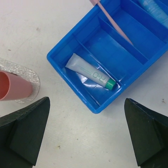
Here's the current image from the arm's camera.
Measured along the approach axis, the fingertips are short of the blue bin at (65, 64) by 23.3 cm.
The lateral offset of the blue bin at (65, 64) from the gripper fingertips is 6.9 cm to the left.
